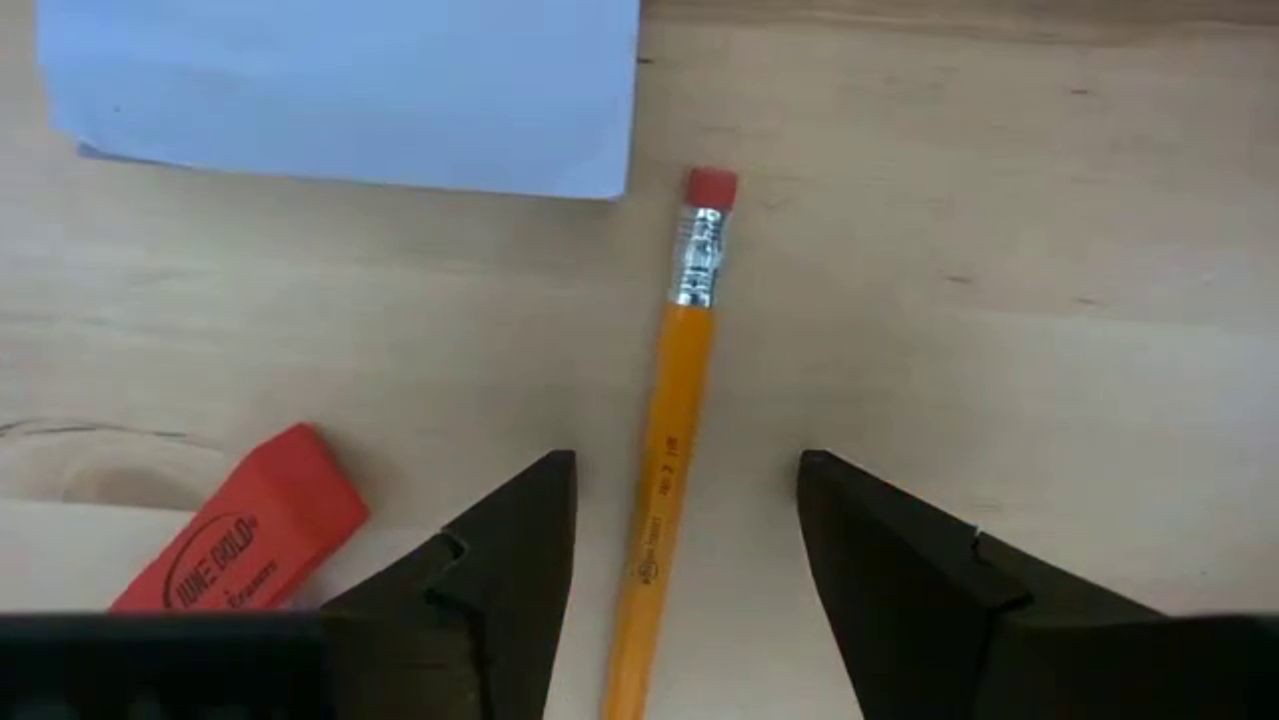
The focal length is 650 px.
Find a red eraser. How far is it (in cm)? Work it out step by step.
Pixel: (242, 541)
Edge pixels: (202, 509), (294, 592)
Size in pixels = √((294 − 202)² + (592 − 509)²) = 124 px
Real size ≈ 2.1 cm
Depth = focal length × real size ÷ size in pixels = 650 × 2.1 ÷ 124 = 11.0 cm
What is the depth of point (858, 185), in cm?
10.0
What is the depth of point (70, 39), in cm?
8.6
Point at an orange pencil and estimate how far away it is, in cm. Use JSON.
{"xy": [664, 481], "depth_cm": 10.9}
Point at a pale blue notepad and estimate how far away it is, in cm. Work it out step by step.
Pixel: (352, 91)
Edge pixels: (48, 100), (632, 100)
Size in pixels = 632 − 48 = 584 px
Real size ≈ 7.9 cm
Depth = focal length × real size ÷ size in pixels = 650 × 7.9 ÷ 584 = 8.8 cm
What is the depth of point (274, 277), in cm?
10.5
